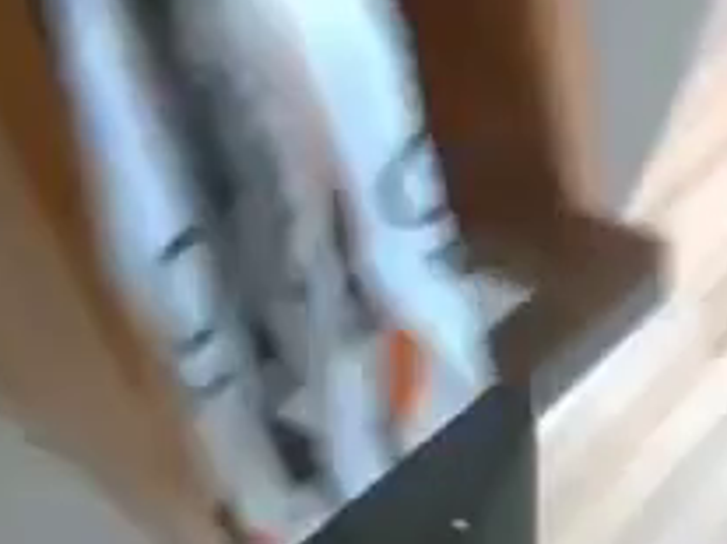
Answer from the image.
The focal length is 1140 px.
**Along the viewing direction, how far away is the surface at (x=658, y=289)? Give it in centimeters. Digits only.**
15.7

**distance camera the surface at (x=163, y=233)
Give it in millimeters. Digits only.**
87

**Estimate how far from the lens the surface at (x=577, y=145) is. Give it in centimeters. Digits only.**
16.2

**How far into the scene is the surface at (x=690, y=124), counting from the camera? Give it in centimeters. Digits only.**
26.9

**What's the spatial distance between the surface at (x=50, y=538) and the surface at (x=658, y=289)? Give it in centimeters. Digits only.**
10.0

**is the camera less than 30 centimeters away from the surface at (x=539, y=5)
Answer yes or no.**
yes

